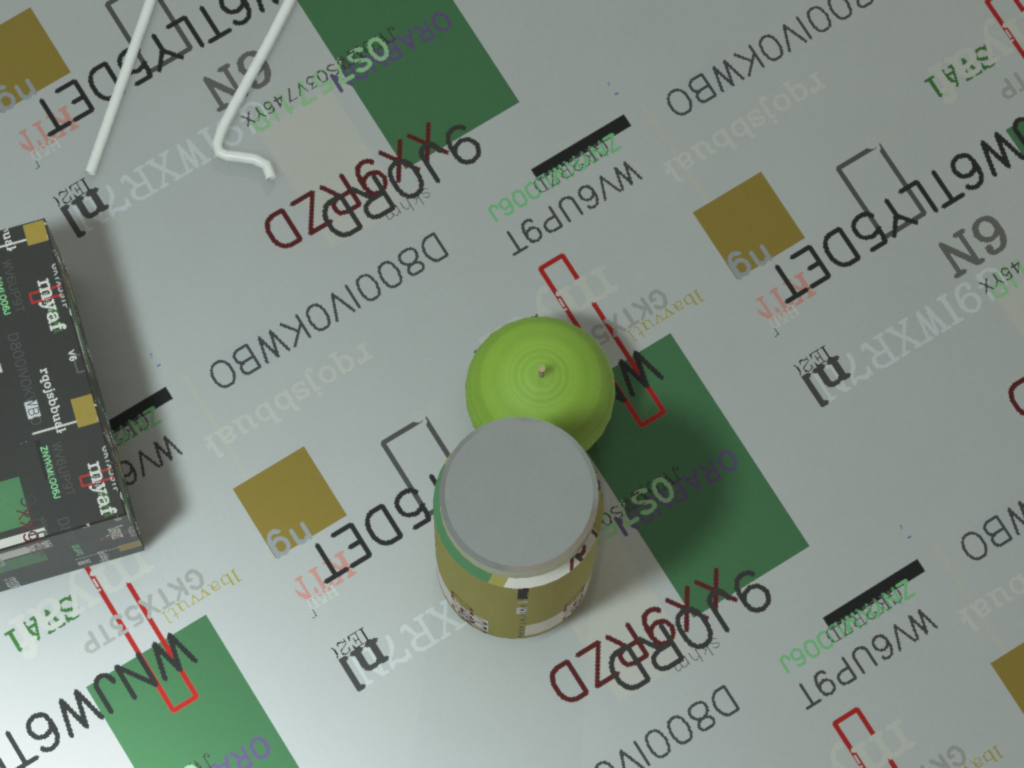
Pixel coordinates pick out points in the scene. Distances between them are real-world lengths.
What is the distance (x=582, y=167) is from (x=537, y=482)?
21.6 centimetres

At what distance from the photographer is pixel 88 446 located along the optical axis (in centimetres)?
130.1

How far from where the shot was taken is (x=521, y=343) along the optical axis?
1335 millimetres

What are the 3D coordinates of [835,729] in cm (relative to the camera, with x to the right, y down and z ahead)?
(12.8, 13.7, 135.4)

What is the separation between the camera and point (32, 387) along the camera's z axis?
1306 mm

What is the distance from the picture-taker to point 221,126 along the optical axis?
140.4 cm

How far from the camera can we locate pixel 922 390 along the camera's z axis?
1.386 metres

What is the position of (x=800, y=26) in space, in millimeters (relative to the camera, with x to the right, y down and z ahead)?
(120, -149, 1422)

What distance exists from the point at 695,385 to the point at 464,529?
0.190 metres

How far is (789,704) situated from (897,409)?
5.08 inches

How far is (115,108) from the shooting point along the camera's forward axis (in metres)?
1.406

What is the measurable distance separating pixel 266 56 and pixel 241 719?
10.85 inches

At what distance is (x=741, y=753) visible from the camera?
4.432 ft

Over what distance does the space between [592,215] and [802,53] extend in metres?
0.112

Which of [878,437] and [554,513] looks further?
[878,437]

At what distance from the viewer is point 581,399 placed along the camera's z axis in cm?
133.2

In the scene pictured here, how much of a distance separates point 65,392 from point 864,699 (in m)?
0.338

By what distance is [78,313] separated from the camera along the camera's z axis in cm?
138.2

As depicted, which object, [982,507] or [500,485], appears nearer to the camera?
[500,485]

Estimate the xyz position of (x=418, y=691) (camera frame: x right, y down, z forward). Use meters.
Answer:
(-0.037, 0.122, 1.355)
